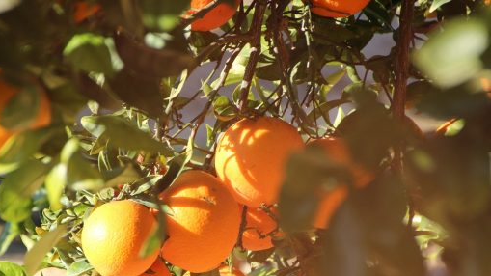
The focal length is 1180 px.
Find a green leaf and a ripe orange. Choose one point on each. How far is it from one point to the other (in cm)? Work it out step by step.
Green leaf: pixel (122, 134), depth ≈ 80.9 cm
Ripe orange: pixel (200, 222), depth ≈ 96.8 cm
Difference across the image ≈ 8.0 cm
Depth difference = 96.8 - 80.9 = 15.9 cm
Distance = sqrt(difference across the image^2 + depth difference^2) = sqrt(8.0^2 + 15.9^2) = 17.8 cm
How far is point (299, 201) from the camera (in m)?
0.66
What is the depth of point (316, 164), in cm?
66.3
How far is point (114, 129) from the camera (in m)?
0.81
